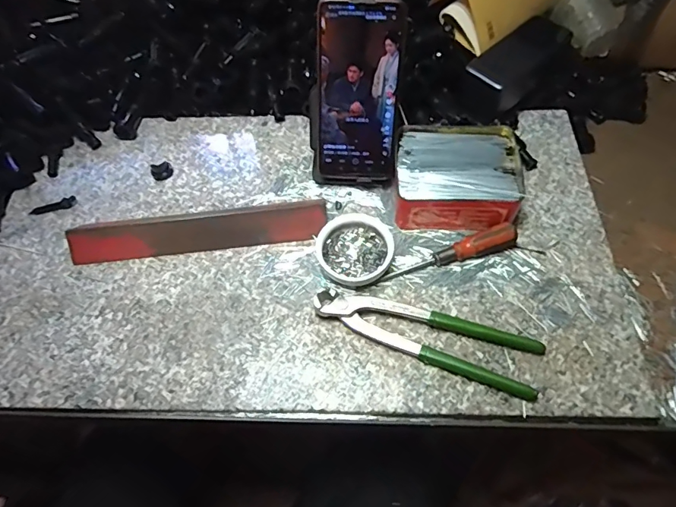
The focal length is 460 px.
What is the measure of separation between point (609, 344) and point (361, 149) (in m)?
0.293

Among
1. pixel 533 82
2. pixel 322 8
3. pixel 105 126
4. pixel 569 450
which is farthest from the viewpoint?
pixel 569 450

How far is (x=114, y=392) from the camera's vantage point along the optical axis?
0.410 meters

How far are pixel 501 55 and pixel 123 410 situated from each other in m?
0.527

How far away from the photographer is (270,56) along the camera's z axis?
56.7cm

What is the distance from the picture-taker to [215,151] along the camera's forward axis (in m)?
0.556

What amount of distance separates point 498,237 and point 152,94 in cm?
45.6

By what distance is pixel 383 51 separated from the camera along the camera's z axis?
423 mm

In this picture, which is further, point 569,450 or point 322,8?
point 569,450

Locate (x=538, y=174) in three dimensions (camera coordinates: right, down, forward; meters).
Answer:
(0.221, -0.086, 0.510)

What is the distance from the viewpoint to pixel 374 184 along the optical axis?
0.508 metres

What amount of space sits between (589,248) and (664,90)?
31.9 cm

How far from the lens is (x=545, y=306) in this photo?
0.428 metres

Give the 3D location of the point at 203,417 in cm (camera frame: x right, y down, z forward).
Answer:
(-11.5, 14.1, 39.7)

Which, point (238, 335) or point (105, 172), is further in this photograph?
point (105, 172)

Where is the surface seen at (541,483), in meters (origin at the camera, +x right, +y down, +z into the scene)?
(0.360, 0.407, 0.822)

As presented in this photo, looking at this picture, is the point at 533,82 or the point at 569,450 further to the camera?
the point at 569,450

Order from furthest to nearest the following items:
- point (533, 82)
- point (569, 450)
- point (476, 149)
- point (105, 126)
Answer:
point (569, 450)
point (105, 126)
point (533, 82)
point (476, 149)

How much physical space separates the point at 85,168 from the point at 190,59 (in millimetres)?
184

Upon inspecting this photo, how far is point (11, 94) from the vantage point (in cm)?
55.1

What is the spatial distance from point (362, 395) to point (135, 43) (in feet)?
1.698

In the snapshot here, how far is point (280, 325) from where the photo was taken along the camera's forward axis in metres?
0.433

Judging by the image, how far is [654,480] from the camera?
2.297 ft
